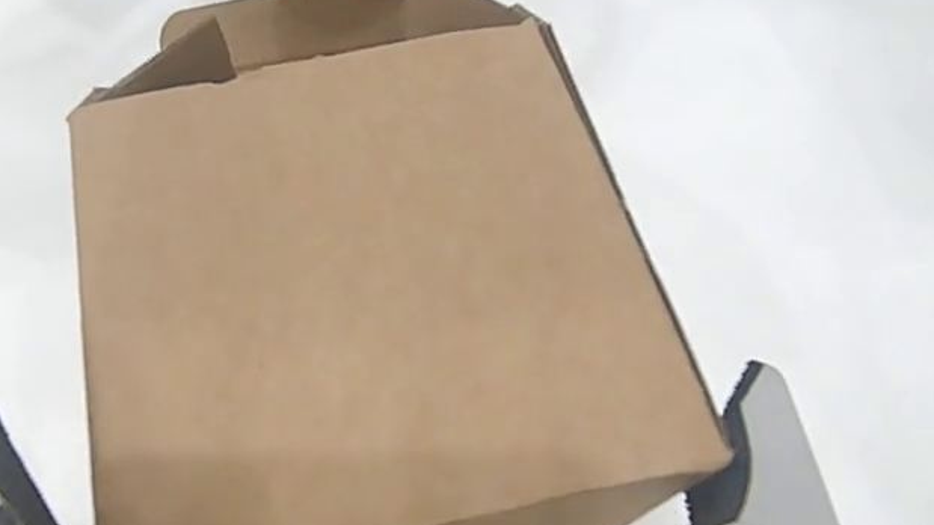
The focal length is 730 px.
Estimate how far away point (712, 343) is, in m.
0.182
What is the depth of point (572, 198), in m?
0.105
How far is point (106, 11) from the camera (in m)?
0.245
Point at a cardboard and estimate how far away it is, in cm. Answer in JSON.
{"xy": [385, 343], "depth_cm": 9.7}
